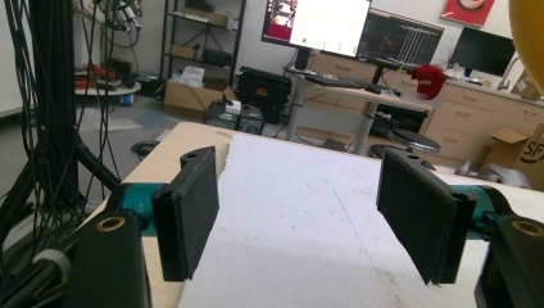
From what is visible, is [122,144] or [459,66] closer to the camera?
[122,144]

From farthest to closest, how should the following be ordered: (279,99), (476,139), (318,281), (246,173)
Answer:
(476,139) → (279,99) → (246,173) → (318,281)

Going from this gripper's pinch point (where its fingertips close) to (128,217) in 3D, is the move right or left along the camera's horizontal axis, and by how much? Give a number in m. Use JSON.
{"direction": "left", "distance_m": 0.045}

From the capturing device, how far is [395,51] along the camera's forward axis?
5.908ft

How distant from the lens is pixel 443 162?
284.0cm

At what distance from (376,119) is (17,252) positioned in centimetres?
267.8

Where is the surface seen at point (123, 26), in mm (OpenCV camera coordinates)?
(-1245, -1075, 2336)

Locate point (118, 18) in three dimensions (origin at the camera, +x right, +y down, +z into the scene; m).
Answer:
(-1.275, -1.128, 2.310)

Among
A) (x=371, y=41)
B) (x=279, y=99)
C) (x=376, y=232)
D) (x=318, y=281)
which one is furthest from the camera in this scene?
(x=279, y=99)

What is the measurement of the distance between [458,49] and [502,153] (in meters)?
1.094

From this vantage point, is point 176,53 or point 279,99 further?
point 176,53

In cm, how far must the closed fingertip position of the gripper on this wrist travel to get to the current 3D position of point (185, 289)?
10.5

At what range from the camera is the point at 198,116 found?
2468mm

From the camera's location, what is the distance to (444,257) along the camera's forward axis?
7.5cm

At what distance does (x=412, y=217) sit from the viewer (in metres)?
0.088

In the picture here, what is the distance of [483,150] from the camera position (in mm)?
2791

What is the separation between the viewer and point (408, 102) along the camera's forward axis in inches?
63.15

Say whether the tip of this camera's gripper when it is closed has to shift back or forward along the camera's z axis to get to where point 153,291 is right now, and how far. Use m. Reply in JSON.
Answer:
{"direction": "forward", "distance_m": 0.047}

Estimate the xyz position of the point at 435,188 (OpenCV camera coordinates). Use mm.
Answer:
(46, 10, 77)

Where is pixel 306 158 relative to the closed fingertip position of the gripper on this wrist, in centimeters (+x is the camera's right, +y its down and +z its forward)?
(4.2, 0.1, 30.1)

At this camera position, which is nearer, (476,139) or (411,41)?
(411,41)

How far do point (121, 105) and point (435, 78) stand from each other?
2.406 meters

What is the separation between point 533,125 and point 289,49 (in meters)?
2.518

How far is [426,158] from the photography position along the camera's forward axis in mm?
2813

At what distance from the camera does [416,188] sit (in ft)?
0.279

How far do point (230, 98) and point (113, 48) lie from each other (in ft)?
4.749

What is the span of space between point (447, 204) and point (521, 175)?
309.5cm
